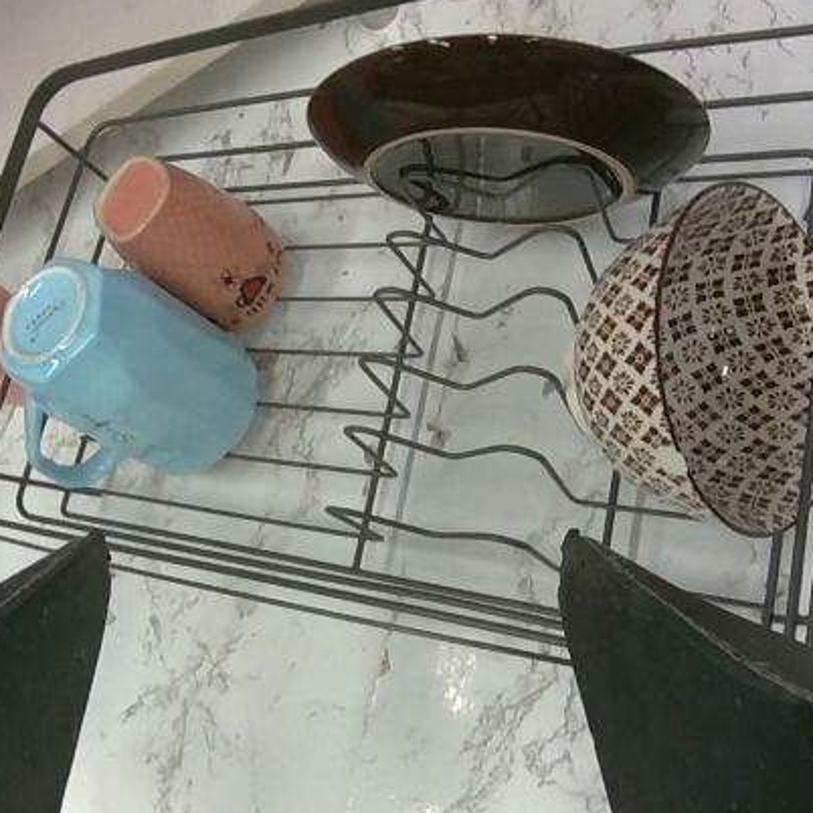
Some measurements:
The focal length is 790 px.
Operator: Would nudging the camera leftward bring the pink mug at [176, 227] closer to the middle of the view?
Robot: yes
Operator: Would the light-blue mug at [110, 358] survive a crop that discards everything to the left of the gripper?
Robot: no
